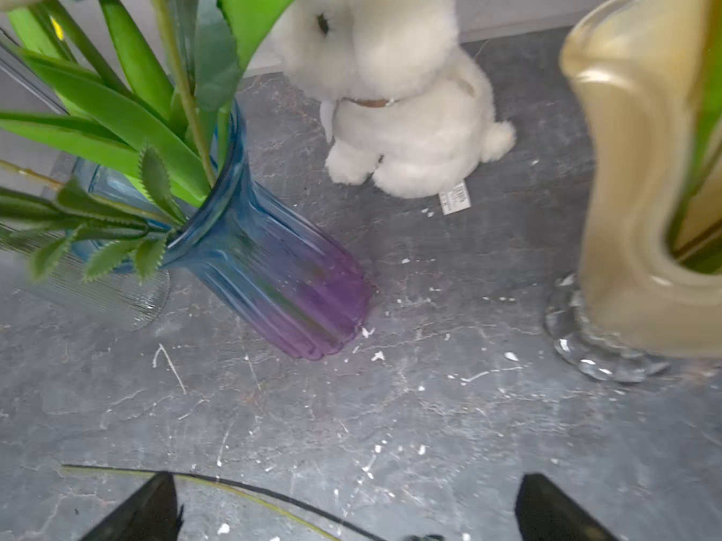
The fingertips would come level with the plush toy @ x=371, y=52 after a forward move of 0.184 meters.
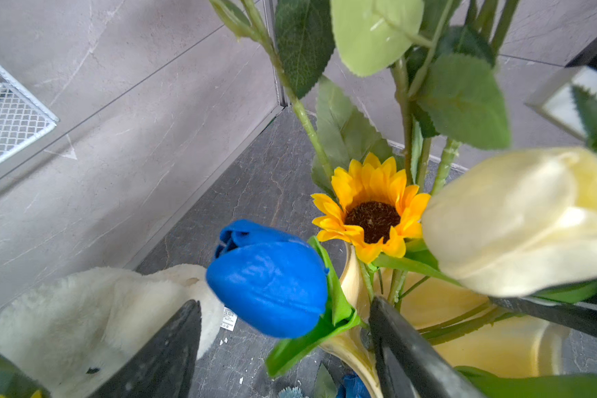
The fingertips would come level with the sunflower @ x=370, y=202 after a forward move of 0.077 meters.
